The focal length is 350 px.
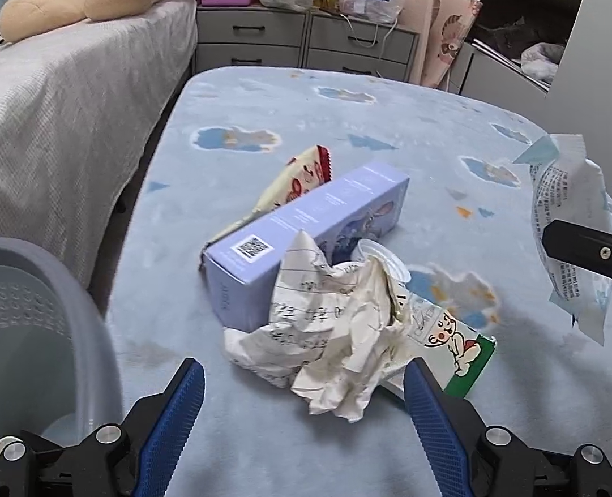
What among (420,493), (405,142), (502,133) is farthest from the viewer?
(502,133)

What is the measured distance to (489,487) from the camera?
0.054 m

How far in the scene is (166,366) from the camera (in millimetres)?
161

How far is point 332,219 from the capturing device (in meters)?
0.191

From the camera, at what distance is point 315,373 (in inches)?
5.53

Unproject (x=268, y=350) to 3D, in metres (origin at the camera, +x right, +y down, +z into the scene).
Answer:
(-0.016, 0.043, 0.143)

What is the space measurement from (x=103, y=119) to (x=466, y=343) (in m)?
0.735

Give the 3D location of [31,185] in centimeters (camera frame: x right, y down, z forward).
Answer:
(-39.6, -10.4, 38.6)

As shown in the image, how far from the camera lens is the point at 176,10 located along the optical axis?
0.945 metres

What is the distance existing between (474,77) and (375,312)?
1.453 meters

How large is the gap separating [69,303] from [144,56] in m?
0.860

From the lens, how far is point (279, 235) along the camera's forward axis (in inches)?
6.92

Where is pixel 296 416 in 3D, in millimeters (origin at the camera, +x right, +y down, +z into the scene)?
(-5, 80, 153)

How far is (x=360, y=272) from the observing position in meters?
0.160

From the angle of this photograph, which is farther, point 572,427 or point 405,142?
point 405,142

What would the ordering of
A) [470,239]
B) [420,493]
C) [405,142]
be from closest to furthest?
1. [420,493]
2. [470,239]
3. [405,142]

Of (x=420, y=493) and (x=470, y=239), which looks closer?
(x=420, y=493)

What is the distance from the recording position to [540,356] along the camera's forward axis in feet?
0.640

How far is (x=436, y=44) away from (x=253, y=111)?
145.6cm

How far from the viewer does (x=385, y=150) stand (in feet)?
1.170

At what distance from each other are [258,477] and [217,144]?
285mm

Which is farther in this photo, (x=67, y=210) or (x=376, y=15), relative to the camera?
(x=376, y=15)

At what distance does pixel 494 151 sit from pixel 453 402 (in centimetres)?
44.3
